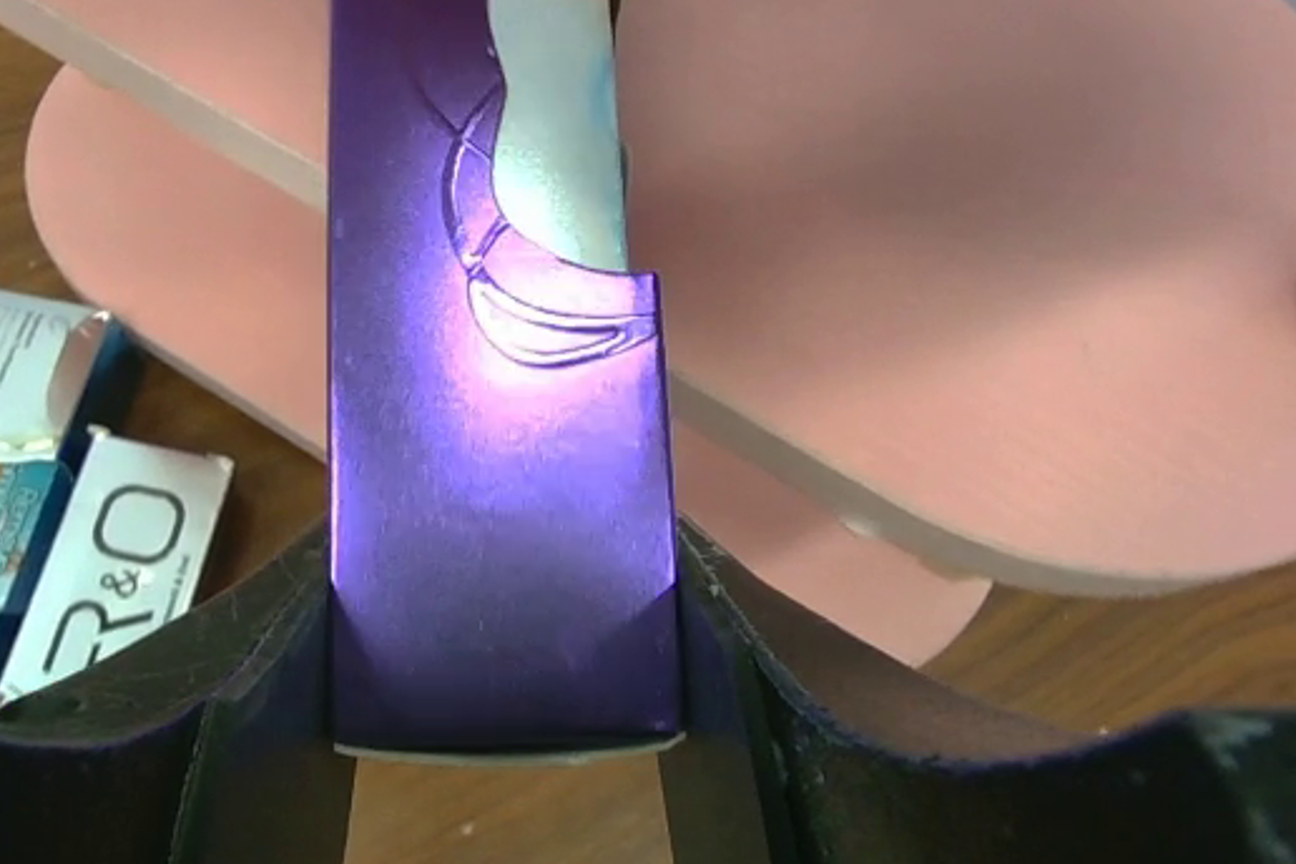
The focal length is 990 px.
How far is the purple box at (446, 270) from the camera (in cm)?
12.3
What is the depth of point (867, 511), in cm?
17.4
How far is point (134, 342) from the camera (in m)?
0.351
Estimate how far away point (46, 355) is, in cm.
32.3
